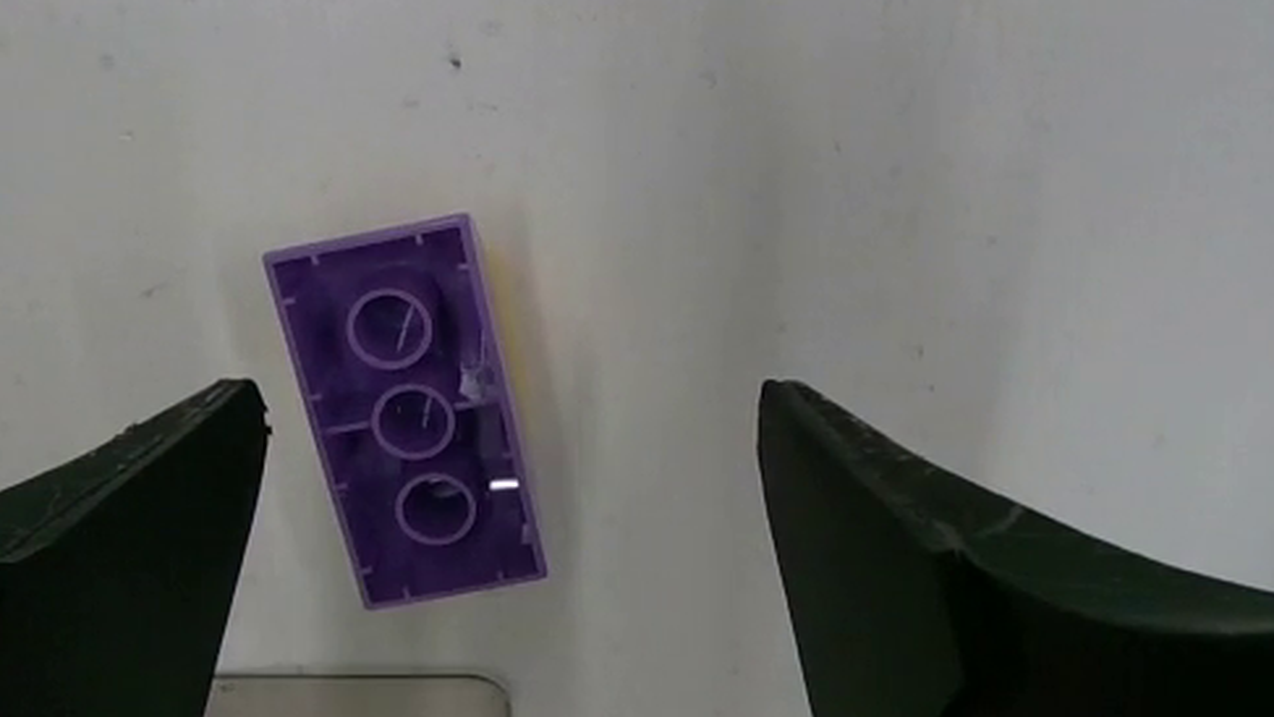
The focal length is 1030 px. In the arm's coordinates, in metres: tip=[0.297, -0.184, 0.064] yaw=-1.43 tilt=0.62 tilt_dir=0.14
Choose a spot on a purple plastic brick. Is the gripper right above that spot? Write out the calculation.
Purple plastic brick: at (388, 323)
Where the gripper would land: (506, 374)
Offset right in the image ≈ -0.019 m
Offset up in the image ≈ 0.009 m
Image right, in the arm's axes = (cos(yaw), sin(yaw)) = (cos(-1.43), sin(-1.43)) = (0.140, -0.990)
Image up, in the arm's axes = (-sin(yaw), cos(yaw)) = (0.990, 0.140)
Move = offset right × image right + offset up × image up = -0.019 × (0.140, -0.990) + 0.009 × (0.990, 0.140) = (0.006, 0.020) m
Goal = tip + move = (0.297, -0.184) + (0.006, 0.020) = (0.303, -0.164) m
Distance to move = √(0.006² + 0.020²) = 0.021 m
Lined up (within 0.02 m)? 0.021 ≥ 0.02, so no
